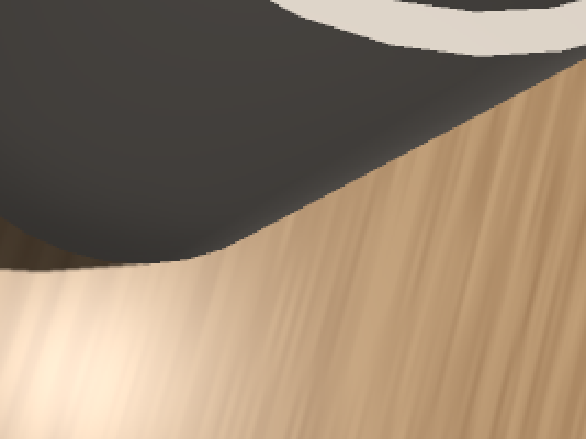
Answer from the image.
[request] Distance from camera to the spot at pixel (222,192): does it exceed 5.4 centimeters? (yes/no)
[reply] yes
[request] Distance from camera to the spot at pixel (433,369): does it exceed 10 centimeters? (yes/no)
[reply] yes
[request] Distance from camera to the spot at pixel (380,251): does it exceed 9 centimeters? (yes/no)
[reply] yes
[request] Distance from camera to the spot at pixel (354,12): does it exceed 10 centimeters? (yes/no)
[reply] no
